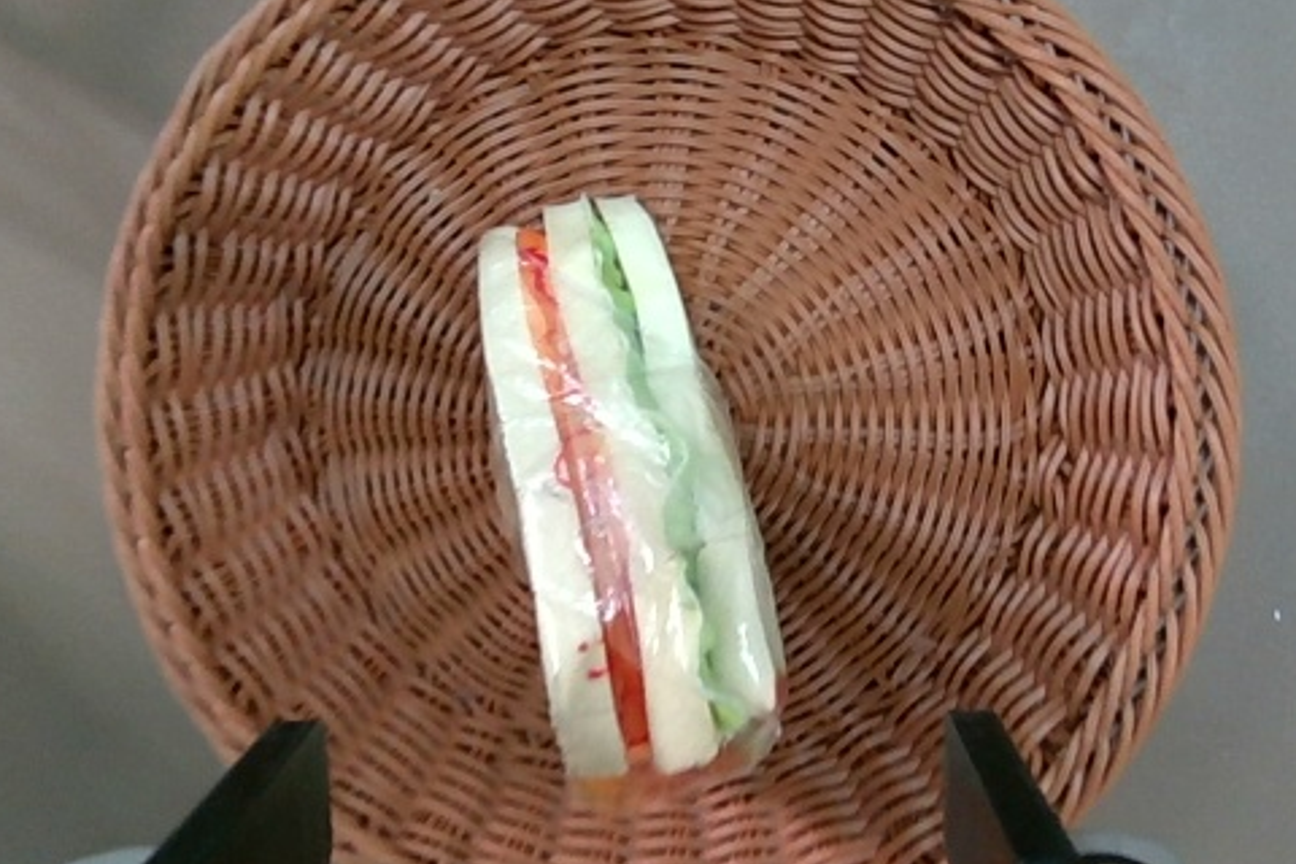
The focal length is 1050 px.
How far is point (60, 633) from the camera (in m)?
0.346
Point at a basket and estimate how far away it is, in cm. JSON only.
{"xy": [970, 306], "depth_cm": 29.9}
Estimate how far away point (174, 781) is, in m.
0.348
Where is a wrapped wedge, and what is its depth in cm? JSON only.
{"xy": [622, 498], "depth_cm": 22.6}
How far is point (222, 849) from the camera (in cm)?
11.4
